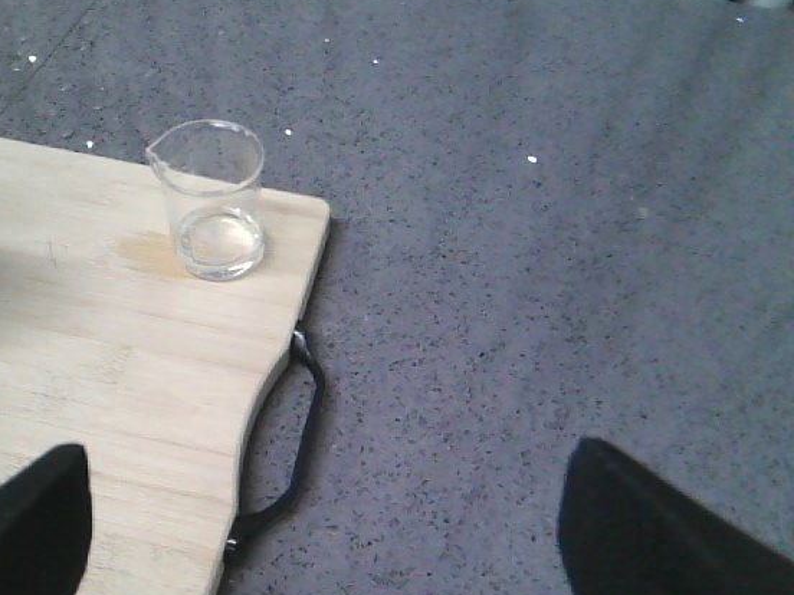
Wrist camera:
[request] Sideways adjustment for the black handle at (249,523)?
[reply] left 3.3 cm
[request] With 6.4 cm more along my pointing direction, would I still be short of the black handle at (249,523)?
[reply] yes
[request] vertical gripper-frame offset to the black handle at (249,523)?
[reply] down 10.3 cm
